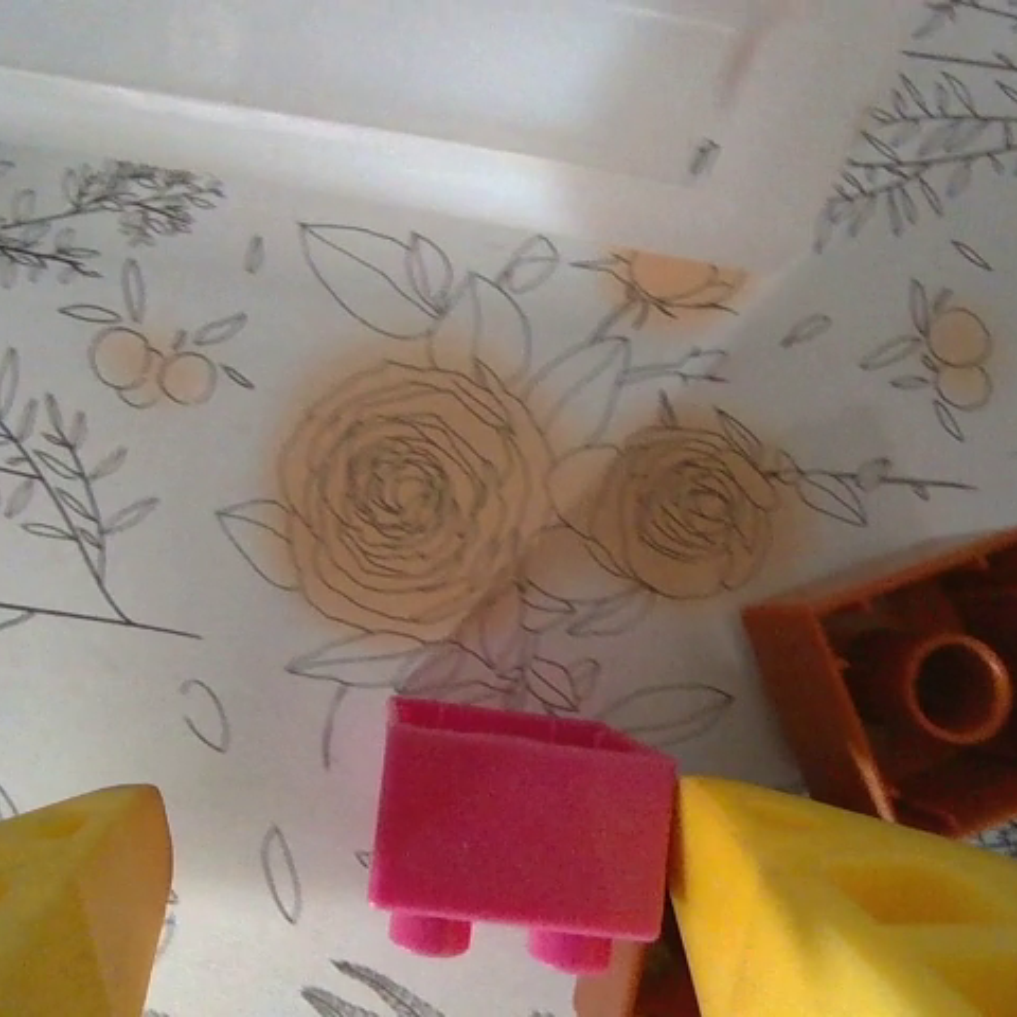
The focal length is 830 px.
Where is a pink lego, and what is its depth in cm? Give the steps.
Pixel: (526, 821)
Opposite edges: (378, 822), (667, 856)
Span in the image = √((667 − 378)² + (856 − 822)²) = 291 px
Actual span ≈ 3.1 cm
Distance = focal length × actual span / span in the image = 830 × 3.1 / 291 = 8.8 cm
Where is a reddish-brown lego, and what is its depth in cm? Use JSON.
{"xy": [922, 672], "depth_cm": 10.8}
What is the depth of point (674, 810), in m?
0.09
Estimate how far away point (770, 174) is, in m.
0.09
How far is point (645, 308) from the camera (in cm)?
12.8
